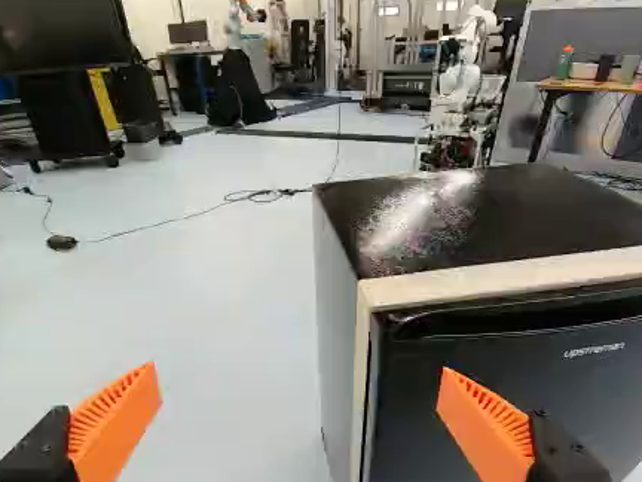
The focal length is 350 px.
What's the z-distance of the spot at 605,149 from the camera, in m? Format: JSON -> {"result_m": 2.995}
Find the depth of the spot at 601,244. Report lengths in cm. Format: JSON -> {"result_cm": 45.2}
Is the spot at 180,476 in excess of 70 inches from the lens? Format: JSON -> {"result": false}
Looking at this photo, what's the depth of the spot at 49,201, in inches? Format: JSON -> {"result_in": 117.0}
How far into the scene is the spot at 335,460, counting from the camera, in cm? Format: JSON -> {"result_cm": 80.0}
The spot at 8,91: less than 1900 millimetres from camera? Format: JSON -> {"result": false}
